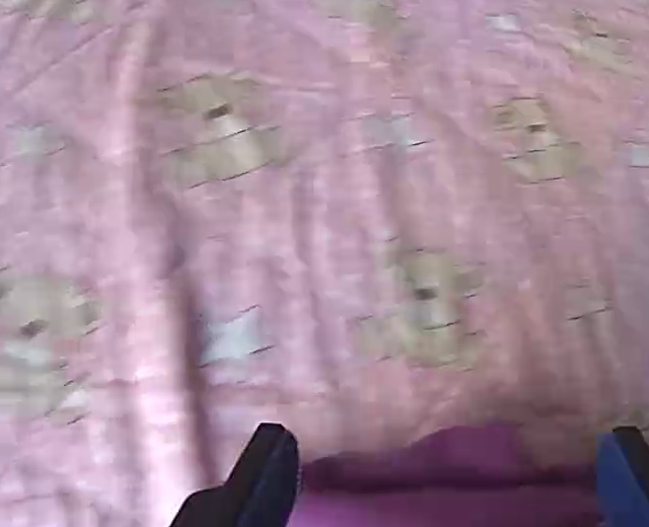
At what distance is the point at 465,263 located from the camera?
258mm

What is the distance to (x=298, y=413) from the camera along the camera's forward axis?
0.699 feet

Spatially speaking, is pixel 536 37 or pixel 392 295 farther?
pixel 536 37

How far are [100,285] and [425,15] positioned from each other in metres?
0.224

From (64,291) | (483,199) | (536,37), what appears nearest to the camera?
(64,291)

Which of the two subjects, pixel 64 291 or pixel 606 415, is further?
pixel 606 415

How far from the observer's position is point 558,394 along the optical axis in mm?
246

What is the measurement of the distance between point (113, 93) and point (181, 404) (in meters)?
0.131

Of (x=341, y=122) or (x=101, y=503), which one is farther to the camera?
(x=341, y=122)

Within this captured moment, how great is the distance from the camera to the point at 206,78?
25.7 cm

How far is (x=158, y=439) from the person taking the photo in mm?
195

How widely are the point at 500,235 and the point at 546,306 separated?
0.129 feet

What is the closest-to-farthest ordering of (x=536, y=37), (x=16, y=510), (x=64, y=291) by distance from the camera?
(x=16, y=510) → (x=64, y=291) → (x=536, y=37)

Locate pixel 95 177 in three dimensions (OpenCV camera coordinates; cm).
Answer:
(-9.1, -3.3, 22.5)

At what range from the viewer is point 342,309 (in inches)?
9.21

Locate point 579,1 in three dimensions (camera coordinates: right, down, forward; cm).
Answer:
(17.2, -18.8, 37.2)

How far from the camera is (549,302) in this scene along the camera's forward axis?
26.4cm

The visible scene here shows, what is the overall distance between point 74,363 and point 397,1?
0.806 ft

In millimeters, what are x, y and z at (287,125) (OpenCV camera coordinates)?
(-17, -59, 259)

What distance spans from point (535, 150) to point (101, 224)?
21.5 centimetres

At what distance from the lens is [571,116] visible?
32.0 cm

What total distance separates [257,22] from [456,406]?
198mm

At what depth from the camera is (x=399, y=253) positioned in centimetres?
25.1
